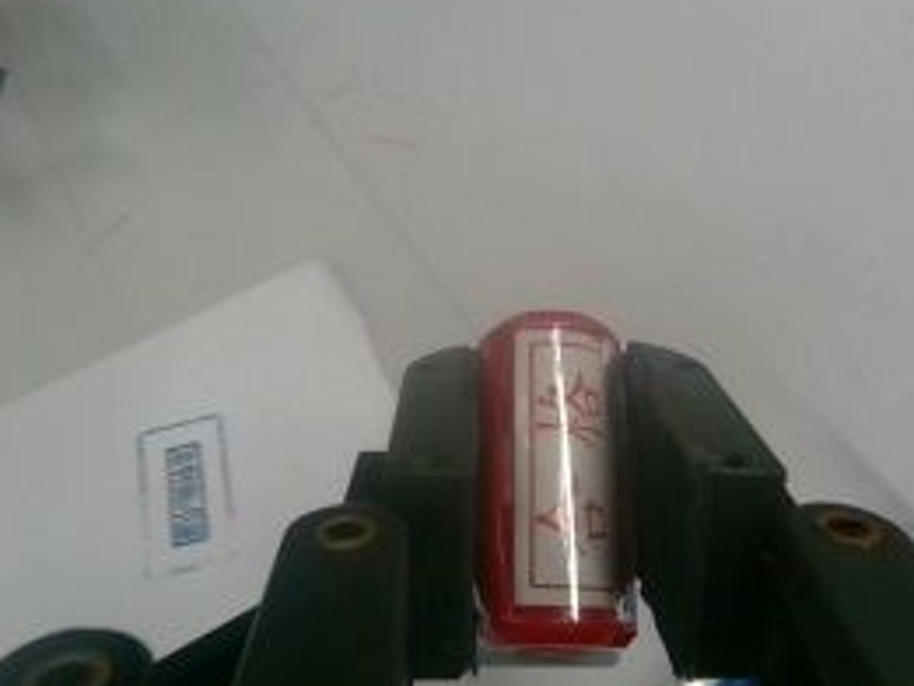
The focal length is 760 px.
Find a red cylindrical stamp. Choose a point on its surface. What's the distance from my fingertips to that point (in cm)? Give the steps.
Where the fingertips would meet: pixel (542, 411), depth ≈ 11.2 cm
Red cylindrical stamp: pixel (551, 575), depth ≈ 8.6 cm
Forward = object depth − fingertip depth = 8.6 − 11.2 = -2.6 cm
Right of the fingertips ≈ -0.1 cm
Down from the fingertips ≈ 1.7 cm
Total distance = √(forward² + right² + down²) = √((-2.6)² + (-0.1)² + 1.7²) = 3.1 cm
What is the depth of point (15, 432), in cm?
22.1
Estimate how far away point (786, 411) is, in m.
0.220
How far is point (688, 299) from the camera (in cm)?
24.1
